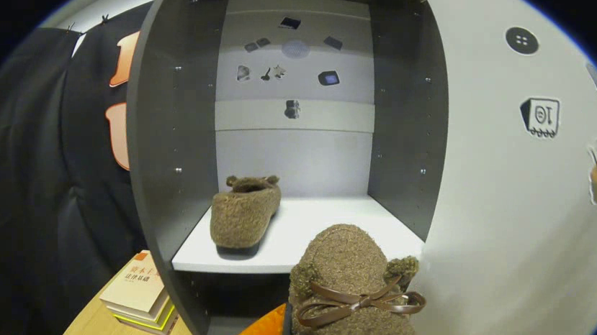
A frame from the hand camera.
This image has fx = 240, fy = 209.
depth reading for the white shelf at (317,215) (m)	0.41
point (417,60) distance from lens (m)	0.31
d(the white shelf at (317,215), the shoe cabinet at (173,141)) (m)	0.28
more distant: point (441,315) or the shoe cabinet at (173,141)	shoe cabinet at (173,141)
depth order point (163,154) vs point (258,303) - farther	point (258,303)
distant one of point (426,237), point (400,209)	point (400,209)
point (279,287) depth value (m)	0.41
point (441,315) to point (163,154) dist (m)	0.42
